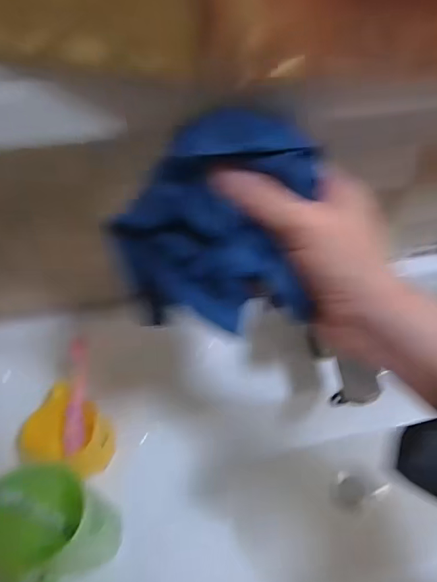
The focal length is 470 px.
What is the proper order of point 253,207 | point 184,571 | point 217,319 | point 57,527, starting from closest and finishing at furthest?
1. point 253,207
2. point 217,319
3. point 57,527
4. point 184,571

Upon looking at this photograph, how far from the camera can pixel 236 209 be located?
24.3 centimetres

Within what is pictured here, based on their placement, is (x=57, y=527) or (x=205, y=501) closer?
(x=57, y=527)

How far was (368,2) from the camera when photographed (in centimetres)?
37.9

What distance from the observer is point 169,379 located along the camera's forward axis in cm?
55.6

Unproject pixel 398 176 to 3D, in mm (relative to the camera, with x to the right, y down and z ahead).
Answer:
(185, -114, 475)

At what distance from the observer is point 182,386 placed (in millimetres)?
558

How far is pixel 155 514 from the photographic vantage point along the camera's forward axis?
0.511 meters

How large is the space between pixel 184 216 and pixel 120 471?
35.9cm

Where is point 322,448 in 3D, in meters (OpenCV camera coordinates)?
(0.134, 0.206, 0.573)

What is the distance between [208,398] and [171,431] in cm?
5.6

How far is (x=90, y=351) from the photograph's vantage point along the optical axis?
20.35 inches

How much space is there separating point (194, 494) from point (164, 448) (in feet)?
0.214

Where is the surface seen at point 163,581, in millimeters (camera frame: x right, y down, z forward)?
(-60, 317, 489)

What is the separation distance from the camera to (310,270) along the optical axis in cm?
23.5

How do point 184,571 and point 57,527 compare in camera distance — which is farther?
point 184,571

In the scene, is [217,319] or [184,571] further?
[184,571]

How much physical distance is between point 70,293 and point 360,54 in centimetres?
34.6

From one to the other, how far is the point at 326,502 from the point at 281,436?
0.382 feet

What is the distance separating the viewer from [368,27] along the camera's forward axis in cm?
38.8

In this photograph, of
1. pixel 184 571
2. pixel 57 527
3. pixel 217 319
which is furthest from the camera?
pixel 184 571

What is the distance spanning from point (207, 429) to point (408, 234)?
0.346 meters

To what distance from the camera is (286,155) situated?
247mm
